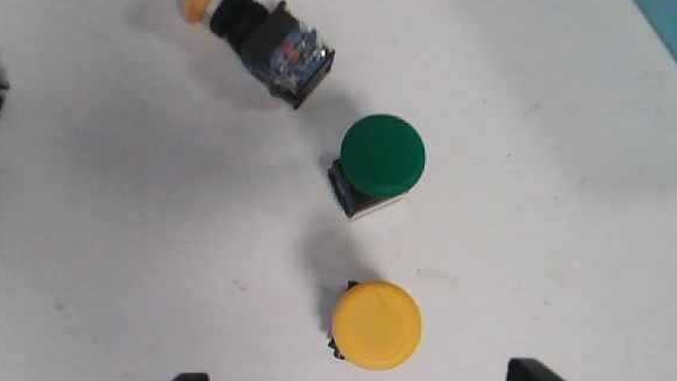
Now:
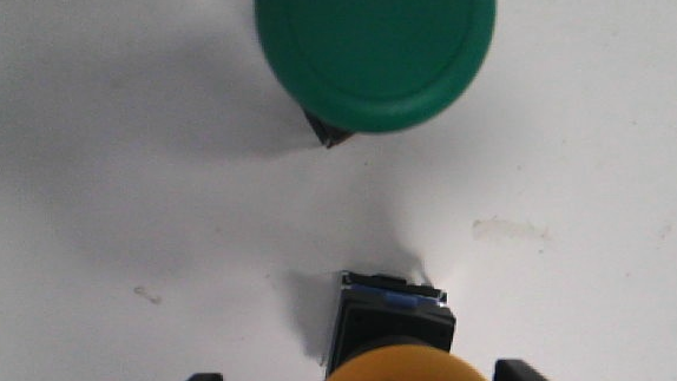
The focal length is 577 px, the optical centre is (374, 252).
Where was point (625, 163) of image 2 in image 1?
[497, 250]
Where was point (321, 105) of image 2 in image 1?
[361, 184]
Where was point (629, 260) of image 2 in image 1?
[497, 300]
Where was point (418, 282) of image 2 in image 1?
hidden
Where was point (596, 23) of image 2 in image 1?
[485, 182]
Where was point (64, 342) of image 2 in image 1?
[190, 306]
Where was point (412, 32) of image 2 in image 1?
[396, 163]
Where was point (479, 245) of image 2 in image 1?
[419, 282]
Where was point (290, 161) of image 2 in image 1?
[327, 226]
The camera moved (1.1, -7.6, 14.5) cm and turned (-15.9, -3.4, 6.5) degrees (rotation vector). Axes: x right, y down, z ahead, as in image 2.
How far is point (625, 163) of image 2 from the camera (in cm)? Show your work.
Match in image 1: (497, 250)
Lens distortion: small
Corrected for the turn = (497, 250) rotated by (15.9, 3.4, -6.5) degrees = (529, 67)
Shift in x = 529 - 625 = -96 px
Pixels from centre = 529 - 374 = 155 px
Depth = (focal length * move right - pixels from centre * move ahead) / shift = (577 * 1.1 - 155 * 14.5) / (-96) = (634.7 - 2247.5) / (-96) = -1612.8 / (-96) = 16.8 cm
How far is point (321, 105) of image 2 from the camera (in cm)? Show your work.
Match in image 1: (361, 184)
Lens distortion: small
Corrected for the turn = (361, 184) rotated by (15.9, 3.4, -6.5) degrees = (378, 12)
Shift in y = 12 - 105 = -93 px
Pixels from centre = 12 - 252 = -240 px
Depth = (focal length * move down - pixels from centre * move ahead) / shift = (577 * (-7.6) - (-240) * 14.5) / (-93) = (-4385.2 - (-3480)) / (-93) = -905.2 / (-93) = 9.7 cm
